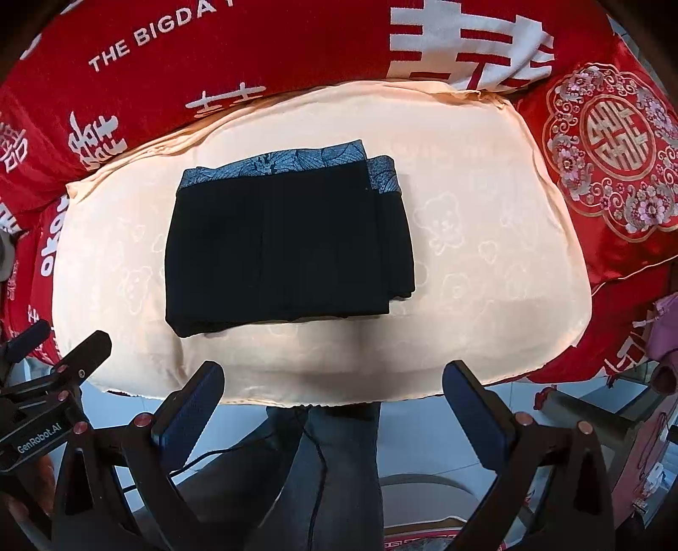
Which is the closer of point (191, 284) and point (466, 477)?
point (191, 284)

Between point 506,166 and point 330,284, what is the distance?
35.1 centimetres

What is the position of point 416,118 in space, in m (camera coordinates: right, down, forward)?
(0.137, -0.277, 0.345)

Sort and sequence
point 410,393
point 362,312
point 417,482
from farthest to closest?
point 417,482, point 410,393, point 362,312

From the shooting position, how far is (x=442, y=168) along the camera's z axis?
0.33 meters

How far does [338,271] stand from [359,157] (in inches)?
4.84

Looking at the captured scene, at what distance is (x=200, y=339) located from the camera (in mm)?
342

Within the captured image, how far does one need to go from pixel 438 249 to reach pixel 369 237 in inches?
4.62

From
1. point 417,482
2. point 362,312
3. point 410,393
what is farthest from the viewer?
point 417,482

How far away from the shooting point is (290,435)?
502 millimetres

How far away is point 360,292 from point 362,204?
0.287 feet

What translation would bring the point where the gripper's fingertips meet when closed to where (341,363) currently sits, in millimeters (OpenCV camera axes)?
(10, 58, 188)

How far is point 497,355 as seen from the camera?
0.30 metres

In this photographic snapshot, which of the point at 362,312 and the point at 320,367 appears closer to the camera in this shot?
the point at 362,312

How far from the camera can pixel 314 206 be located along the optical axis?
0.842 feet

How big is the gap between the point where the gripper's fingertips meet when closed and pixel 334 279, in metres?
0.13

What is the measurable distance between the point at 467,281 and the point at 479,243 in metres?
0.06

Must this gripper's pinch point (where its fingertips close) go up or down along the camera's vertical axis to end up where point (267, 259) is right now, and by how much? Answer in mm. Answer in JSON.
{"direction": "up", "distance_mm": 65}

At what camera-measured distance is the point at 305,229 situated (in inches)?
10.06

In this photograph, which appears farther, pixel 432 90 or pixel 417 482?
pixel 417 482

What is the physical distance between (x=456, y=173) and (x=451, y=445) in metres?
0.86

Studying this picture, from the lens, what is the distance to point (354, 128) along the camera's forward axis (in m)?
0.35

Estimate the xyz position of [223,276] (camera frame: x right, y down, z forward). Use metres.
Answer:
(-0.117, -0.013, 0.263)

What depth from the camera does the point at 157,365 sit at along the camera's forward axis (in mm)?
350

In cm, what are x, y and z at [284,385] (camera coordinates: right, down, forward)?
(-6.6, 13.2, 33.3)

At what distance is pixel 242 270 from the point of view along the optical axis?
261 mm

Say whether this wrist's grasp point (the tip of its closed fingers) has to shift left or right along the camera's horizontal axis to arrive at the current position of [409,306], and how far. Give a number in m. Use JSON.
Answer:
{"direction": "right", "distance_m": 0.093}
